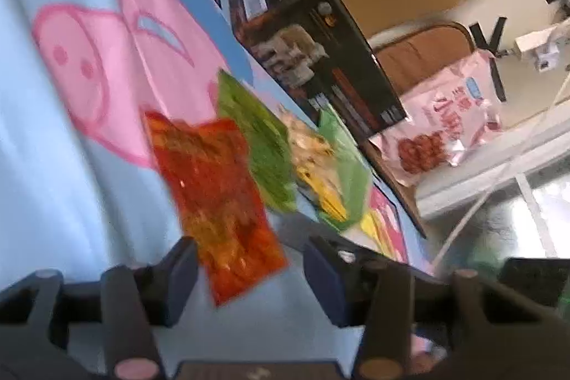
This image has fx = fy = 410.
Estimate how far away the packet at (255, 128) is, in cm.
26.6
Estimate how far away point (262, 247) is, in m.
0.20
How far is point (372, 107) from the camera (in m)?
0.40
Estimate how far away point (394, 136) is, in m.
0.60
